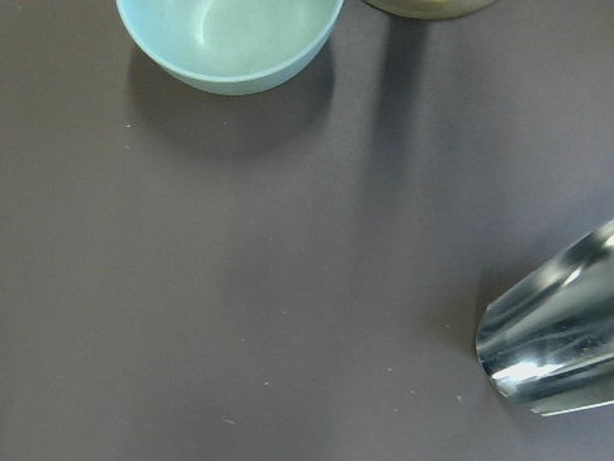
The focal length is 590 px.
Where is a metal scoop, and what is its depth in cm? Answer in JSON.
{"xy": [598, 329], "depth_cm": 32.6}
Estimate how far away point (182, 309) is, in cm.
36.7
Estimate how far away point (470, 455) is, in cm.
34.4
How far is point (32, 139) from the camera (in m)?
0.388
